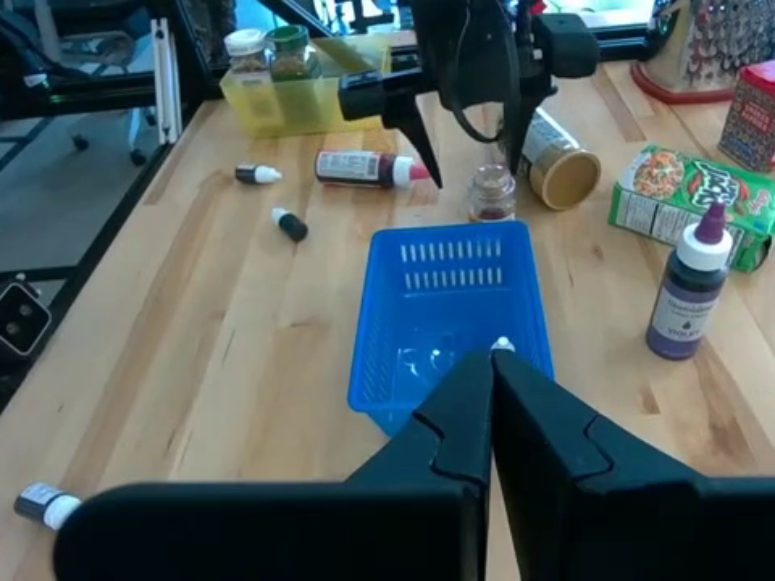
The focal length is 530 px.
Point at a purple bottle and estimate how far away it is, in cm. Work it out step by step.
Position in the image: (690, 286)
Endpoints: (666, 270), (721, 288)
Span in the image = √((721 − 666)² + (288 − 270)²) = 58 px
Physical span ≈ 3.2 cm
Depth = focal length × physical span / span in the image = 530 × 3.2 / 58 = 29.2 cm
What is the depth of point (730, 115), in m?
0.504
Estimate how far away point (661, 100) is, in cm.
60.8
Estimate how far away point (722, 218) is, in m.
0.284
